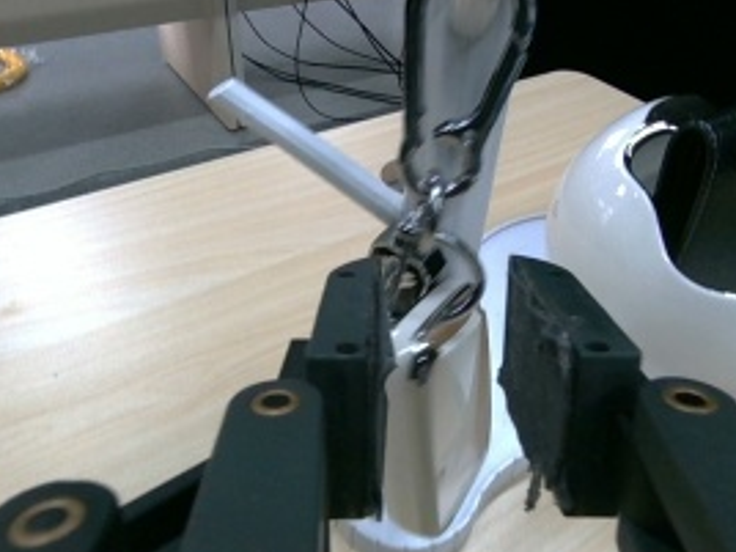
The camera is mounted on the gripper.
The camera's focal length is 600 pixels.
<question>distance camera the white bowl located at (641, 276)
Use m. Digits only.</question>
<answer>0.209</answer>
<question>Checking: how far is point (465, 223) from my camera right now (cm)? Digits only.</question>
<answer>13.5</answer>
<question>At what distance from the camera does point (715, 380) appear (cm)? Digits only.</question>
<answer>21.6</answer>
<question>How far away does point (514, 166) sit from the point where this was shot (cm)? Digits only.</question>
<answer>42.4</answer>
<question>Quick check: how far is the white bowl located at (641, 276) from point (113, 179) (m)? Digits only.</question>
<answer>1.615</answer>
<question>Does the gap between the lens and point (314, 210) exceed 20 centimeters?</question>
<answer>Yes.</answer>
